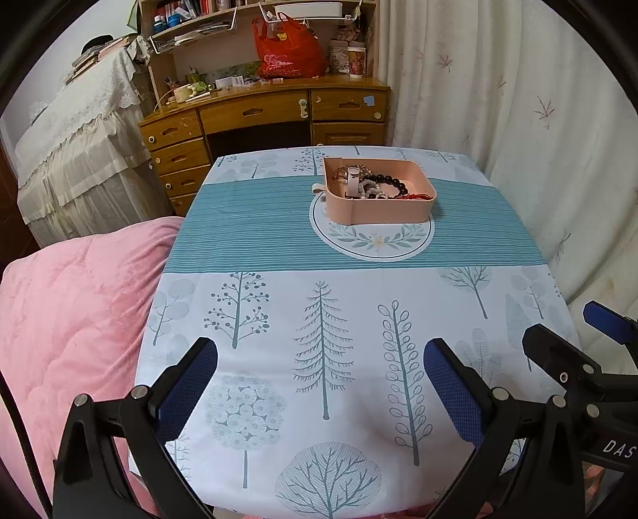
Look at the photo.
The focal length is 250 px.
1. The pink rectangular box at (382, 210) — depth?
Around 34.5 cm
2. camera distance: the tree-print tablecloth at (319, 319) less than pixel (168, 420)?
No
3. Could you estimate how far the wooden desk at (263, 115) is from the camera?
Around 89.3 cm
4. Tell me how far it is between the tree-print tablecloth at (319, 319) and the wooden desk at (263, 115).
Around 98.2 cm
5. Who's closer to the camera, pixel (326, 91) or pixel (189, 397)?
Pixel (189, 397)
